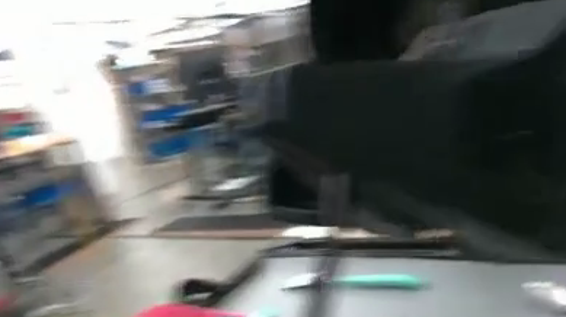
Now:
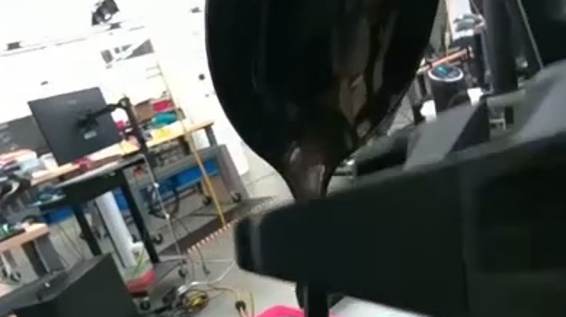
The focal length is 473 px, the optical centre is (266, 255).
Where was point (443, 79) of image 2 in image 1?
hidden
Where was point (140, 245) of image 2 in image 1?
out of view
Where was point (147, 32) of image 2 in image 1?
[2, 37]
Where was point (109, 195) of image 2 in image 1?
out of view
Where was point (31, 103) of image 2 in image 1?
out of view
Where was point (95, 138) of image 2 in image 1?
out of view
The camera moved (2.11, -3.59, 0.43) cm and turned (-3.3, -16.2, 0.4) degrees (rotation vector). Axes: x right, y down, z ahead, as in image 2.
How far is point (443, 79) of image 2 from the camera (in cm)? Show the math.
In image 1: hidden, so can't triangulate
Depth ≈ 181.1 cm
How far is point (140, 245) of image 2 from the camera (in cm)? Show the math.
In image 1: out of view, so can't triangulate
Depth ≈ 386.7 cm
